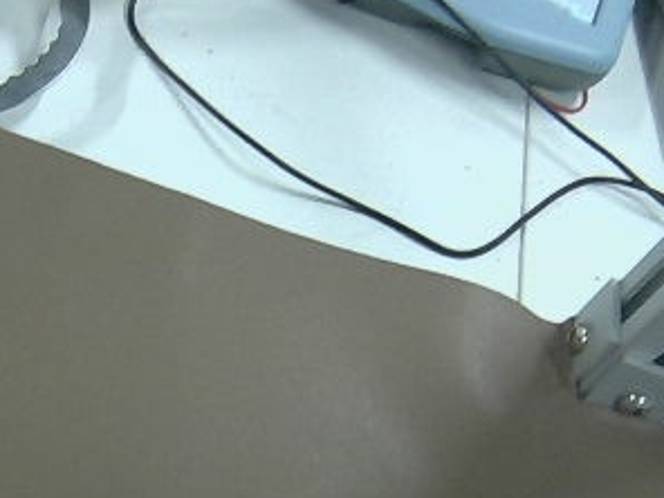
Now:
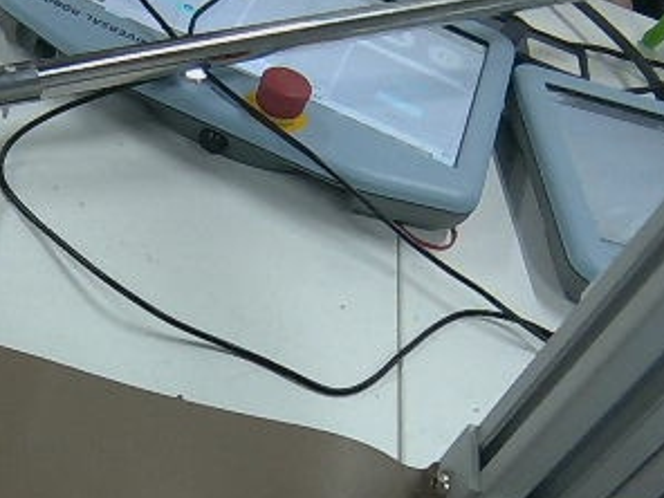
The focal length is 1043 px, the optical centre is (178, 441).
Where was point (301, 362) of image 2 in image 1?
[425, 222]
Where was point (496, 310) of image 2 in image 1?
[624, 178]
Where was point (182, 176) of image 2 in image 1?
[311, 26]
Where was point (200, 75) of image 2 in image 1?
out of view
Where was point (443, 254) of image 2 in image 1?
[573, 117]
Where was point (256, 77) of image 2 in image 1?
out of view
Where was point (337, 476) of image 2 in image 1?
[475, 326]
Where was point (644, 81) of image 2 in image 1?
out of view
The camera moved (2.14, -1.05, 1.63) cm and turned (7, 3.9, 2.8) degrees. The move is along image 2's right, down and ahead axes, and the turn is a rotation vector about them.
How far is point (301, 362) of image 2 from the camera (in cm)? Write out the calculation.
In image 1: (425, 222)
Lens distortion: small
Corrected for the turn = (425, 222) rotated by (-7, -3.9, -2.8) degrees = (340, 345)
Disparity in x = 340 - 301 = 39 px
Pixels from centre = 340 - 178 = 162 px
Depth = (focal length * move right - pixels from centre * move ahead) / disparity = (1043 * 2.14 - 162 * 1.63) / 39 = (2232.02 - 264.06) / 39 = 1967.96 / 39 = 50.5 cm
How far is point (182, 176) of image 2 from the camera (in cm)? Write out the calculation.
In image 1: (311, 26)
Lens distortion: small
Corrected for the turn = (311, 26) rotated by (-7, -3.9, -2.8) degrees = (219, 165)
Disparity in x = 219 - 182 = 37 px
Pixels from centre = 219 - 178 = 41 px
Depth = (focal length * move right - pixels from centre * move ahead) / disparity = (1043 * 2.14 - 41 * 1.63) / 37 = (2232.02 - 66.83) / 37 = 2165.19 / 37 = 58.5 cm
